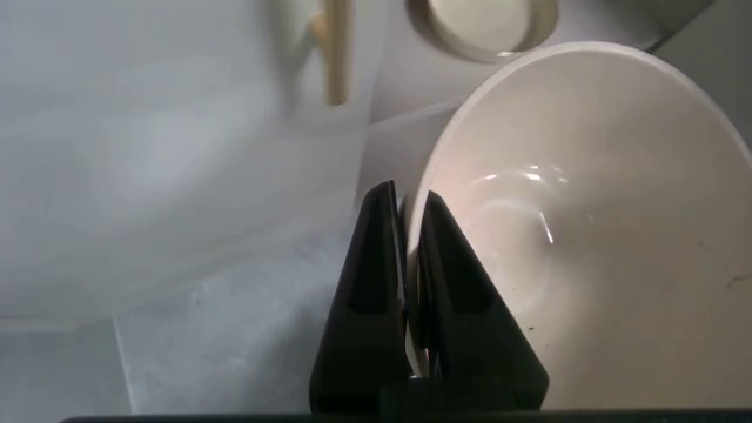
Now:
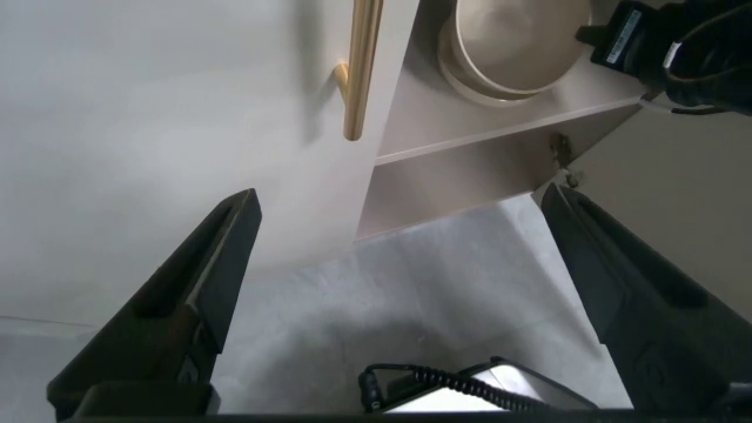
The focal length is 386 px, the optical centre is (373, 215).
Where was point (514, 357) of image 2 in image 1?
hidden
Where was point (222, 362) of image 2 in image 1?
[226, 345]
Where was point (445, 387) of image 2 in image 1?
hidden
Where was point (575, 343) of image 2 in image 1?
hidden
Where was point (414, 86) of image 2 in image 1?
[403, 43]
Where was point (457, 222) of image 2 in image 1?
hidden
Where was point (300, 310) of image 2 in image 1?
[302, 288]
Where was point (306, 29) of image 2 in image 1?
out of view
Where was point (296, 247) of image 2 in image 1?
[291, 225]
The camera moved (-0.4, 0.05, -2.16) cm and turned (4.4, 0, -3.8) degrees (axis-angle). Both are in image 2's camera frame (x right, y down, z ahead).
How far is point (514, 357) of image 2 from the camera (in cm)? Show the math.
In image 1: hidden, so can't triangulate
Estimated depth ≈ 72.8 cm
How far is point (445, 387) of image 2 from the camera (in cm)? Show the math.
In image 1: hidden, so can't triangulate
Estimated depth ≈ 47.1 cm
